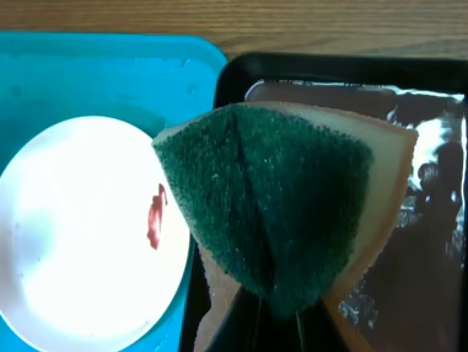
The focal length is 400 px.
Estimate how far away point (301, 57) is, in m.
0.277
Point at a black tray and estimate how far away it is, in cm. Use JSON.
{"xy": [429, 75], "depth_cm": 27.1}
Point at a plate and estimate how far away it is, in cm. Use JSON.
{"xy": [87, 233], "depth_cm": 32.6}
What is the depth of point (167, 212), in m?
0.312
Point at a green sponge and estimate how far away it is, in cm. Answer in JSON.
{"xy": [268, 175], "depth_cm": 8.4}
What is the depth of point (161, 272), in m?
0.304
